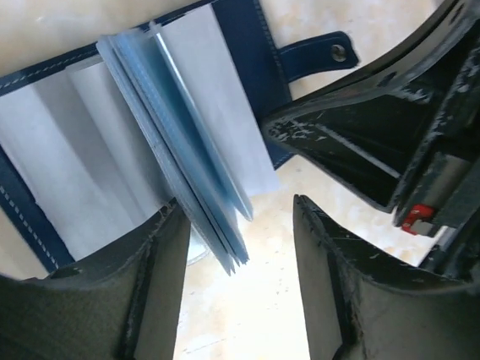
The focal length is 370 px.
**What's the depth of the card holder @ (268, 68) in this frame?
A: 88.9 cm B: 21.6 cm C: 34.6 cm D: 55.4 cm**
B

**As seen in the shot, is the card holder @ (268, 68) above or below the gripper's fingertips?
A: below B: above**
B

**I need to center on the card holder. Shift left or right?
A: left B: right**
B

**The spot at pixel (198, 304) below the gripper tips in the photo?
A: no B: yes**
B

